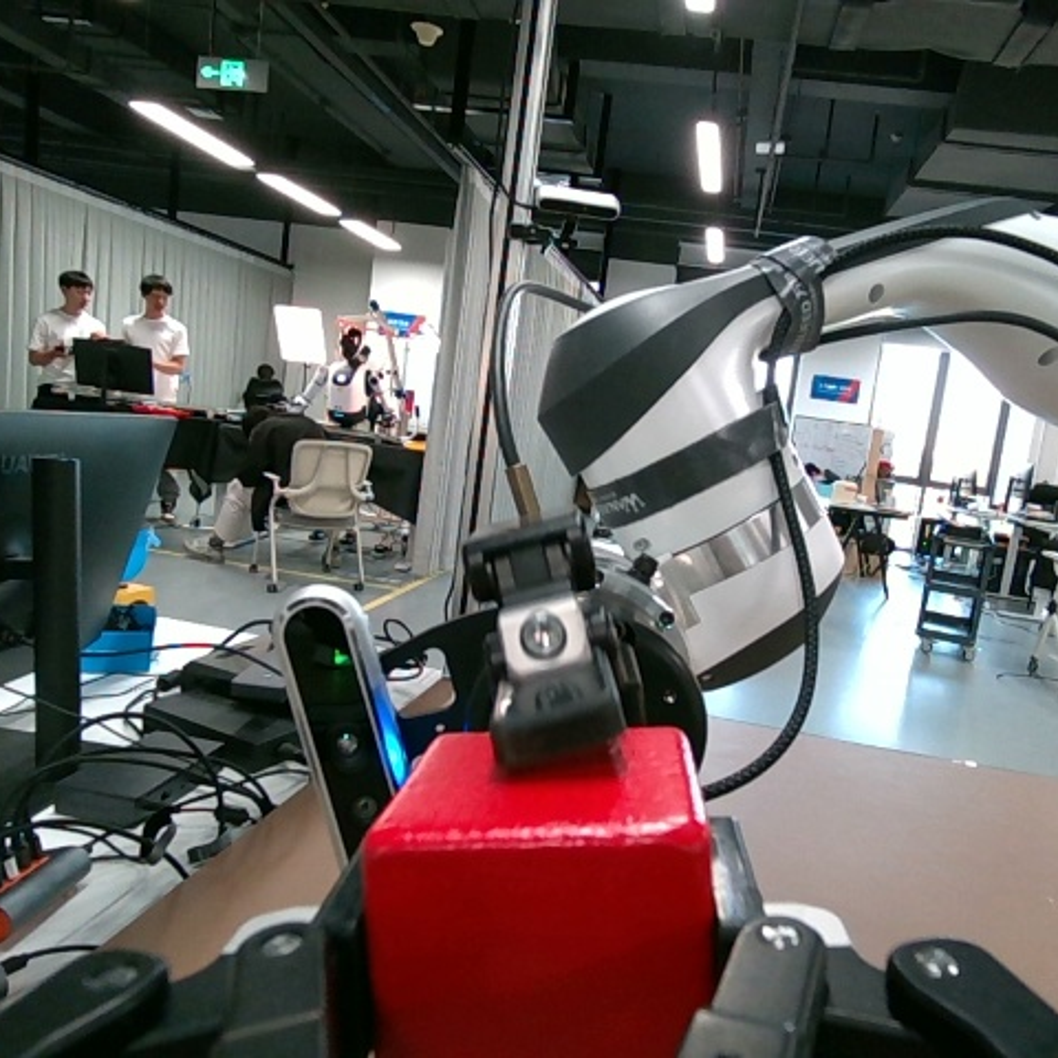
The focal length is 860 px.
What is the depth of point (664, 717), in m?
0.339
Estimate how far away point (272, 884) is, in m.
0.753
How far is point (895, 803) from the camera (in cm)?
114.6
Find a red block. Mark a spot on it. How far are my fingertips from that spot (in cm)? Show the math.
Where the fingertips would meet: pixel (557, 861), depth ≈ 16.4 cm
Red block: pixel (543, 909), depth ≈ 11.5 cm
Forward = object depth - fingertip depth = 11.5 - 16.4 = -4.9 cm
Right of the fingertips ≈ 0.1 cm
Down from the fingertips ≈ -1.2 cm
Straight-line distance = √(forward² + right² + down²) = √((-4.9)² + 0.1² + (-1.2)²) = 5.0 cm
